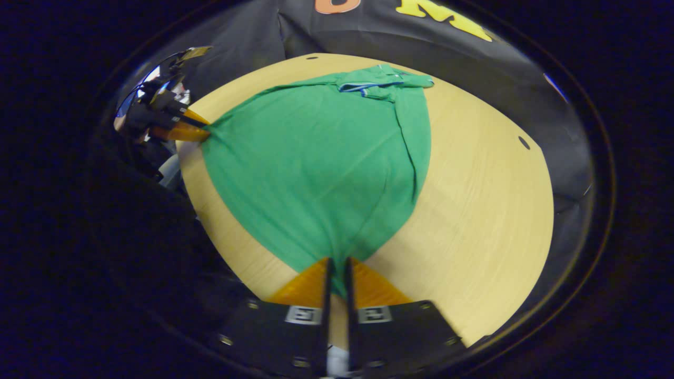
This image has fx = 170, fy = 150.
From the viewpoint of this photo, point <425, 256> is 13.1 cm away.
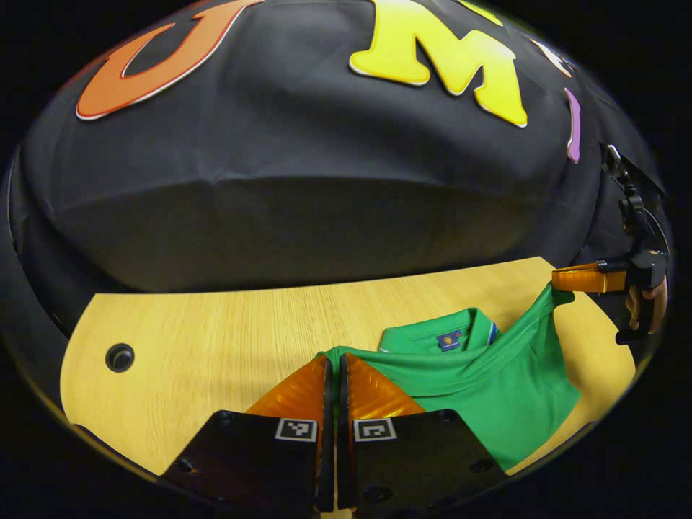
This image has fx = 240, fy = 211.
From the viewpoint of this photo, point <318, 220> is 27.1 cm away.
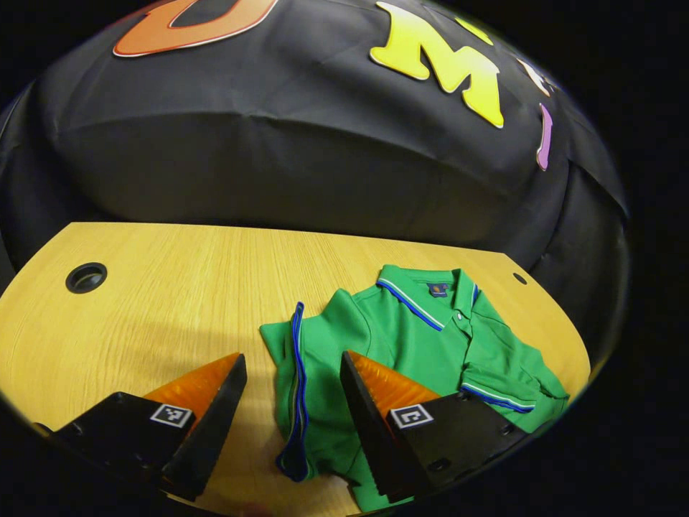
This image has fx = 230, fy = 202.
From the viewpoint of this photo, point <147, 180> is 19.7 cm away.
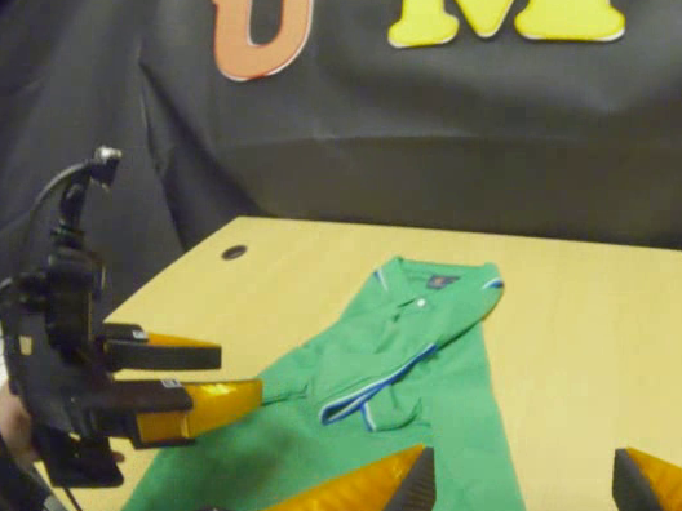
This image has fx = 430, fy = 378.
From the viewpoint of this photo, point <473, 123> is 57.6 cm away.
